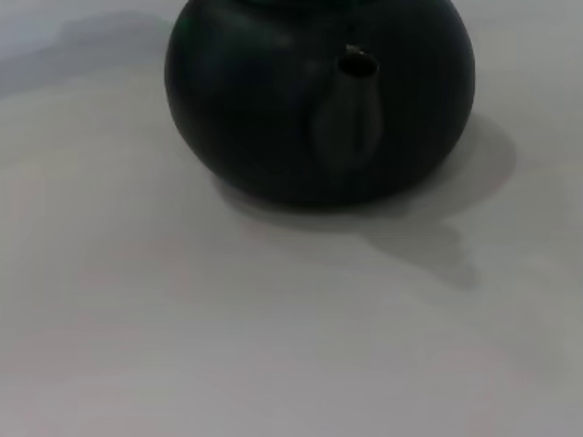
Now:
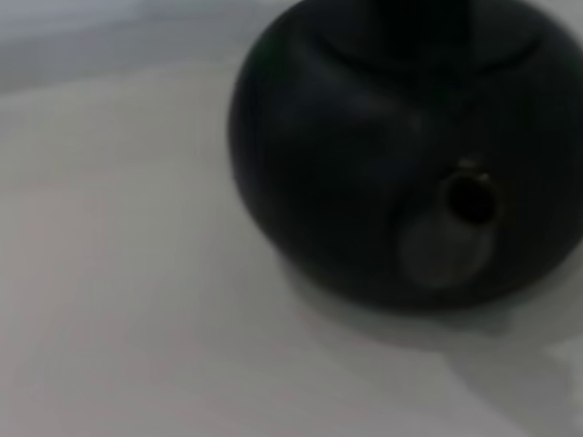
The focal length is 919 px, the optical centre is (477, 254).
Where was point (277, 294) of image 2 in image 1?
[219, 211]
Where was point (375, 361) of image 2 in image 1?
[304, 244]
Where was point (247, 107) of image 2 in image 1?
[178, 56]
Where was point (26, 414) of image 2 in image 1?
[28, 304]
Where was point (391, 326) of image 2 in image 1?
[315, 221]
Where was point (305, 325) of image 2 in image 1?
[245, 227]
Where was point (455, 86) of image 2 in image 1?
[340, 11]
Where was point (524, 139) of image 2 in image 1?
[397, 49]
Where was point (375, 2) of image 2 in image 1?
out of view
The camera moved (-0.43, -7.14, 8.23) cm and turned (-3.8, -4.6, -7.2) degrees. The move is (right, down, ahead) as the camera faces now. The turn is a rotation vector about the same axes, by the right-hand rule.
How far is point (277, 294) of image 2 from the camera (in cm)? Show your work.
In image 1: (219, 211)
Lens distortion: small
With the camera's turn undone = (219, 211) rotated by (3.8, 4.6, 7.2) degrees = (307, 124)
Shift in y = 124 - 294 = -170 px
Pixels from centre = 124 - 254 = -130 px
Depth = (focal length * move down - pixels from centre * move ahead) / shift = (919 * (-7.14) - (-130) * 8.23) / (-170) = (-6561.66 - (-1069.9)) / (-170) = -5491.76 / (-170) = 32.3 cm
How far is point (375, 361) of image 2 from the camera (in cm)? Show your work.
In image 1: (304, 244)
Lens distortion: small
With the camera's turn undone = (304, 244) rotated by (3.8, 4.6, 7.2) degrees = (385, 167)
Shift in y = 167 - 361 = -194 px
Pixels from centre = 167 - 254 = -87 px
Depth = (focal length * move down - pixels from centre * move ahead) / shift = (919 * (-7.14) - (-87) * 8.23) / (-194) = (-6561.66 - (-716.01)) / (-194) = -5845.65 / (-194) = 30.1 cm
